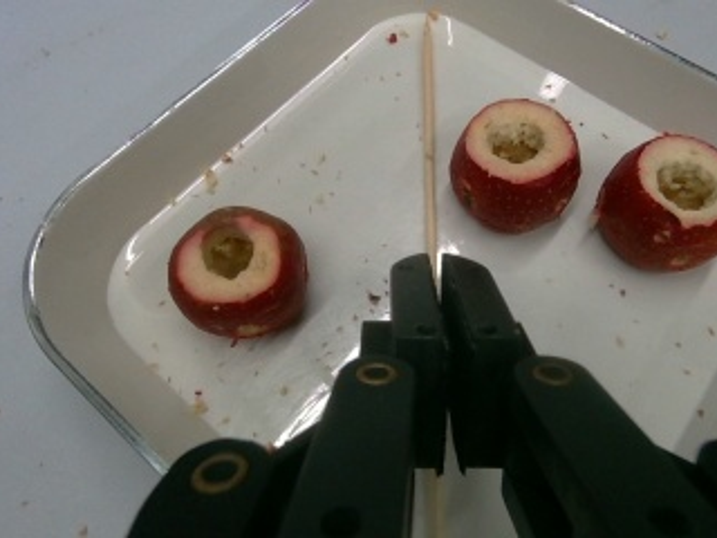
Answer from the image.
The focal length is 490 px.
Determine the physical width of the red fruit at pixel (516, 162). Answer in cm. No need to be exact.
3 centimetres
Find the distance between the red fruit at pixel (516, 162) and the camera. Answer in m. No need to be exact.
0.11 metres
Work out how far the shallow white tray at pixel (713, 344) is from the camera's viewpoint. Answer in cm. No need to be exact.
11 centimetres
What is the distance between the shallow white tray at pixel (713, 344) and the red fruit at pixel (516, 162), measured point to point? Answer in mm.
62 millimetres
